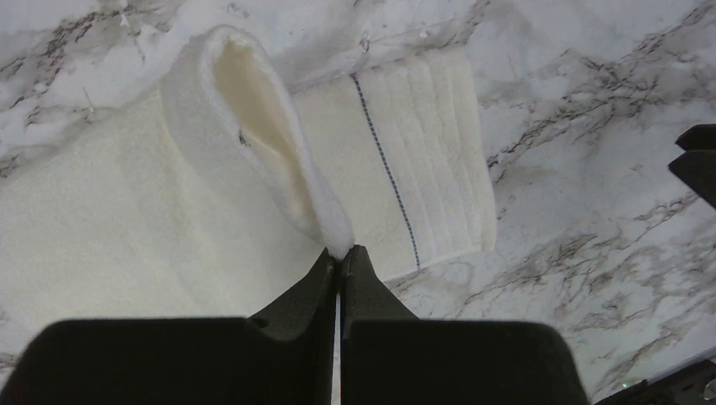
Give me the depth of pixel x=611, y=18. about 27.1 cm
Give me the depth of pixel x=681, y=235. about 35.4 cm
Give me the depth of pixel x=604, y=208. about 32.2 cm
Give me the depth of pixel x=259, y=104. about 16.0 cm
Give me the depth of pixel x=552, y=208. about 30.9 cm
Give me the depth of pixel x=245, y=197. about 21.8 cm
